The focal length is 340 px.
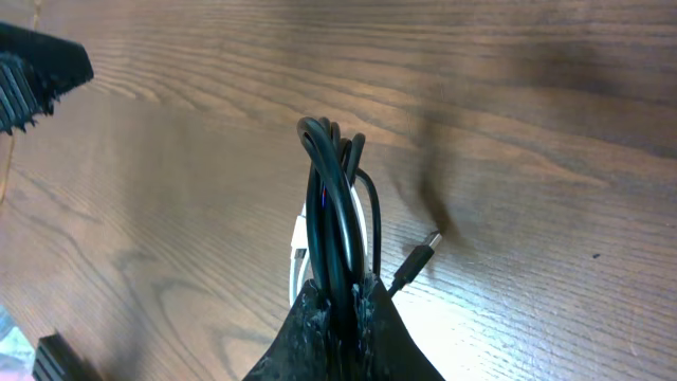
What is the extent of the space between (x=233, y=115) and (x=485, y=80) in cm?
24.0

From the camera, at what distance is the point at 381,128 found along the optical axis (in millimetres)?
261

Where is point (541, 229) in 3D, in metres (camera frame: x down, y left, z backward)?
(0.024, -0.121, -0.201)

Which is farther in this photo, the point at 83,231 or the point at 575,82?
the point at 83,231

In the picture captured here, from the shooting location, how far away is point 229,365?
330mm

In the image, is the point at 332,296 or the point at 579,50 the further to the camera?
the point at 579,50

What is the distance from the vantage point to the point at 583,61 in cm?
19.6

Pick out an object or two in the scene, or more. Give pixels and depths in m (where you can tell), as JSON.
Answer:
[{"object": "black plug", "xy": [424, 252], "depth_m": 0.231}, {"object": "white cord", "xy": [298, 259]}]

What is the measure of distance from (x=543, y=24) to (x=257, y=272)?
0.289 metres

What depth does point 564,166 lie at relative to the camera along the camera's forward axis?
0.197 metres

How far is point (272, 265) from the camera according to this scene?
309 millimetres

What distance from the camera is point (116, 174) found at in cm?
47.1

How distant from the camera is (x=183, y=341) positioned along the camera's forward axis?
0.369 meters

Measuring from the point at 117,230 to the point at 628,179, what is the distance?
53.2cm

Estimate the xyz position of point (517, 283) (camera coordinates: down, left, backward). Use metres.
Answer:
(0.057, -0.110, -0.205)

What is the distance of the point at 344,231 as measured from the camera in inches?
3.57

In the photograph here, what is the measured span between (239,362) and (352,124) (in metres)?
0.244
